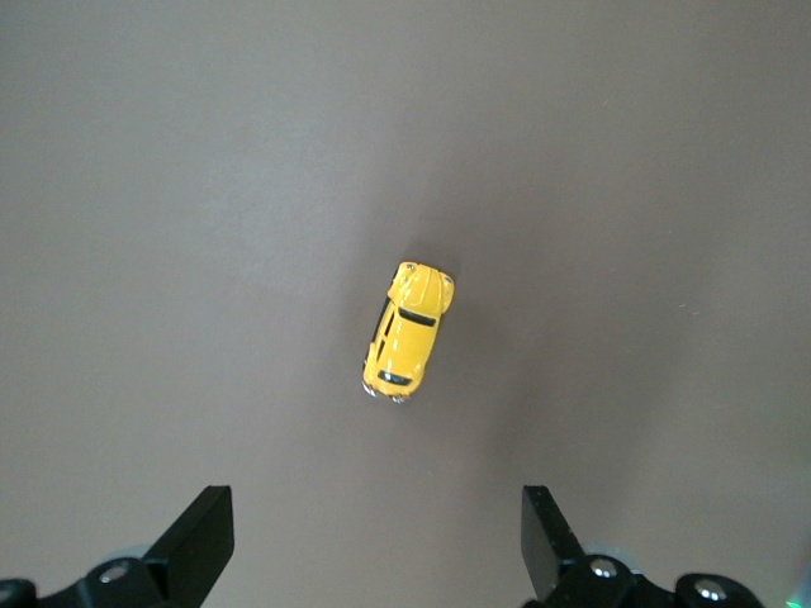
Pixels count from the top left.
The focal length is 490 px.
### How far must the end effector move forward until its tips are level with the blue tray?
no blue tray visible

